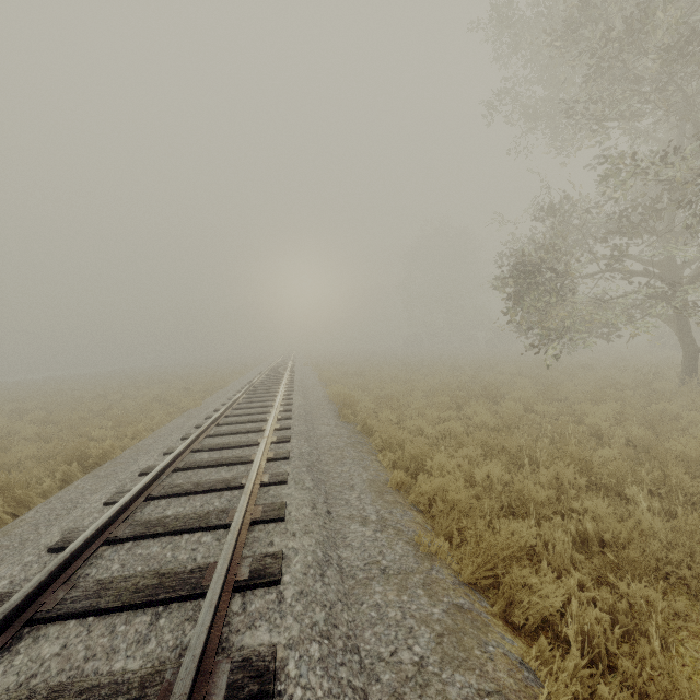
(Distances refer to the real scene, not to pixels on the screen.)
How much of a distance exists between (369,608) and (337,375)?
783 inches

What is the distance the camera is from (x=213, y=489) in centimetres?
504

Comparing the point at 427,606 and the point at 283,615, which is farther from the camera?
the point at 427,606

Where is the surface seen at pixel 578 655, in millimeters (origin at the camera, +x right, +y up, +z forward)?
(1763, -2363, 2705)

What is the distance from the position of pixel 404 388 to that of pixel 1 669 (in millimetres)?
12620

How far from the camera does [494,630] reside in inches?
111

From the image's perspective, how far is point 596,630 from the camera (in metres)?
3.13

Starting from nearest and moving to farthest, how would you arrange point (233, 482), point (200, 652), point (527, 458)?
1. point (200, 652)
2. point (233, 482)
3. point (527, 458)

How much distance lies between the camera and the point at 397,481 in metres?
5.41

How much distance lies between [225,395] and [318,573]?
13494 mm

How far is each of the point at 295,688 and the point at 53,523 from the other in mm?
4521

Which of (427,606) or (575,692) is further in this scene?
(427,606)

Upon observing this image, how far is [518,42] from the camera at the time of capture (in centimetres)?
1324

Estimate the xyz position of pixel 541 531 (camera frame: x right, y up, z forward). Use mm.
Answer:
(2344, -2210, 4273)

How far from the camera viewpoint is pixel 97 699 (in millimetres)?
2078

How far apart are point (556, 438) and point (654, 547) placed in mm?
4105

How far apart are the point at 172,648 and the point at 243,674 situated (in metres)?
0.66

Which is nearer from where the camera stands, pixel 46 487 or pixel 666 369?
pixel 46 487

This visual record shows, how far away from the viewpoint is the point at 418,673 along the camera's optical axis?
234 centimetres

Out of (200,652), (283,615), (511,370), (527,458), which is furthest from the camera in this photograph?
(511,370)

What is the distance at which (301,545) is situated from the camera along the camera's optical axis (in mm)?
3633

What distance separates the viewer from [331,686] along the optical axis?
2184mm

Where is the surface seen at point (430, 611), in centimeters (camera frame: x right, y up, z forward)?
(66, -215, 287)
